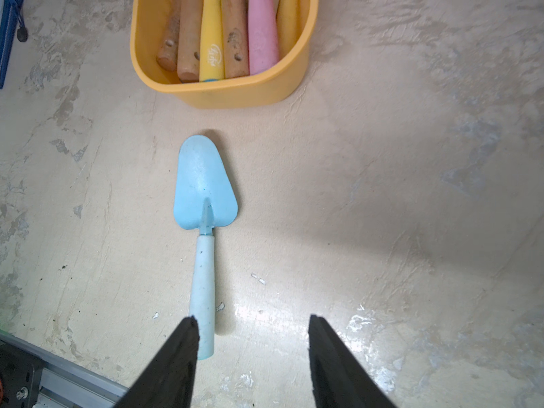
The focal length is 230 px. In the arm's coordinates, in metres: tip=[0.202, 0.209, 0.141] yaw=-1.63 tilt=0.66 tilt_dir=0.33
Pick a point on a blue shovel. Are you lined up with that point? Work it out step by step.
Blue shovel: pixel (204, 191)
Going straight down, the gripper lands at: (291, 278)
Error right in the picture ≈ -0.091 m
Error up in the picture ≈ 0.081 m
Picture right, in the arm's axes = (cos(yaw), sin(yaw)) = (cos(-1.63), sin(-1.63)) = (-0.059, -0.998)
Picture up, in the arm's axes = (-sin(yaw), cos(yaw)) = (0.998, -0.059)
Move = error right × picture right + error up × picture up = -0.091 × (-0.059, -0.998) + 0.081 × (0.998, -0.059) = (0.086, 0.086) m
Goal = tip + move = (0.202, 0.209) + (0.086, 0.086) = (0.288, 0.295) m
Length of the move = √(0.086² + 0.086²) = 0.122 m
Lined up (within 0.02 m)? 0.122 ≥ 0.02, so no
